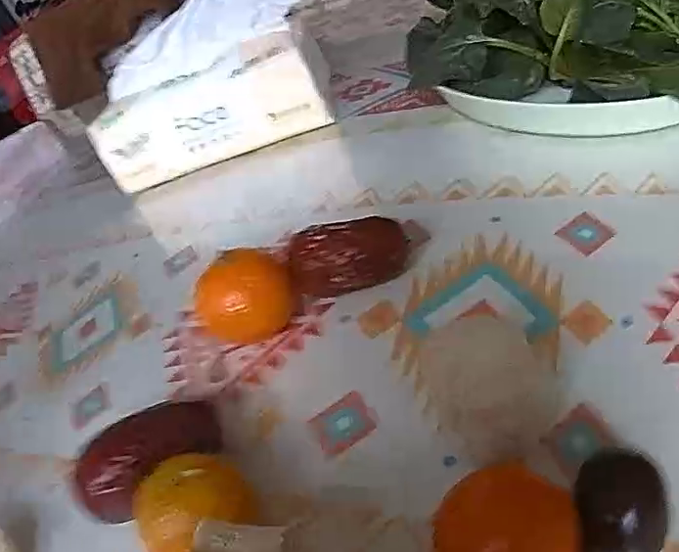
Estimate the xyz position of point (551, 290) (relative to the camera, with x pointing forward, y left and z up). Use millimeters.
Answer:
(194, -71, -2)

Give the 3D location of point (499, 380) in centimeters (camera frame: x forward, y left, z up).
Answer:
(13.5, -3.7, -2.3)

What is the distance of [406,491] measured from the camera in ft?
0.503

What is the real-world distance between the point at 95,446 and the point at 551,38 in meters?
0.257

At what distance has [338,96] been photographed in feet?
1.266

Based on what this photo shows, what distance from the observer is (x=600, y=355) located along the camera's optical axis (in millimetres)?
168

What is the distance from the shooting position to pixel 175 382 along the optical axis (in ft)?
0.723

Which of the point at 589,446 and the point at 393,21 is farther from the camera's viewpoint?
the point at 393,21

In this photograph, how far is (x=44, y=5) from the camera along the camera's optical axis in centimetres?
258.1

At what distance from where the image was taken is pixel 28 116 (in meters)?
2.630

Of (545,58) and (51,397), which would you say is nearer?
(51,397)

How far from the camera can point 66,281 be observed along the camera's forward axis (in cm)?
32.6

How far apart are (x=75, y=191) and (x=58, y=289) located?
0.488 ft

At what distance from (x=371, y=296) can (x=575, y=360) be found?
0.080 meters

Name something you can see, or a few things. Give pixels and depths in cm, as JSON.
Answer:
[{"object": "tissue box", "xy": [213, 113], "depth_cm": 33.6}, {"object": "yellow-orange fruit", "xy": [191, 499], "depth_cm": 13.7}, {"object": "dark plum", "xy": [621, 509], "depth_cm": 10.8}]

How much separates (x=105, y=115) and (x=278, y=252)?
169 mm

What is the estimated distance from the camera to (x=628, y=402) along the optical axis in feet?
0.500

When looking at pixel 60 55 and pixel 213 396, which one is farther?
pixel 60 55
